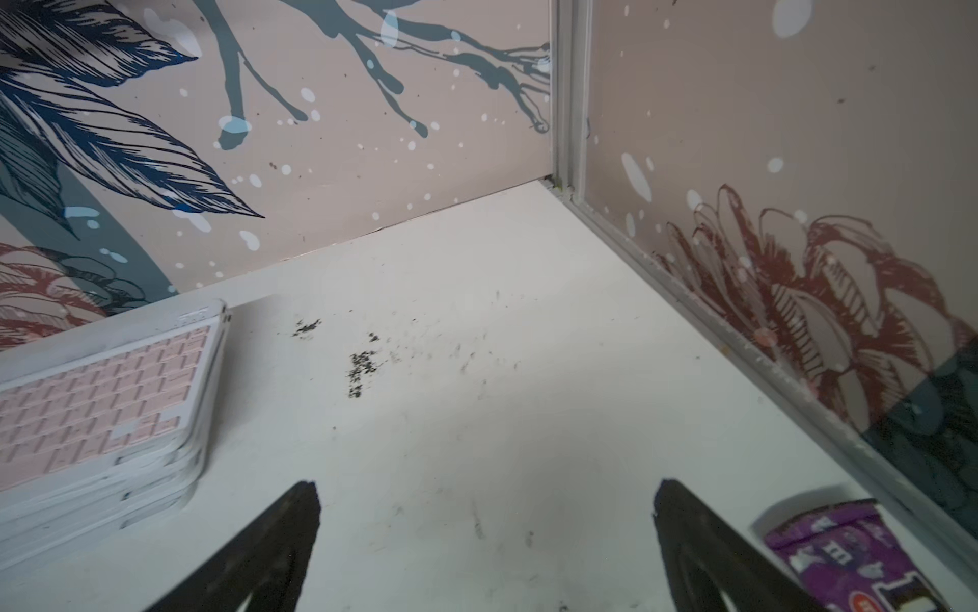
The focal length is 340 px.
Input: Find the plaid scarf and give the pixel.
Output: not in view
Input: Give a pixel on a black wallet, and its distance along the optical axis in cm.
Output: not in view
Input: How far does the purple candy packet lie from the point of view of this shot, in cm?
Output: 17.4 centimeters
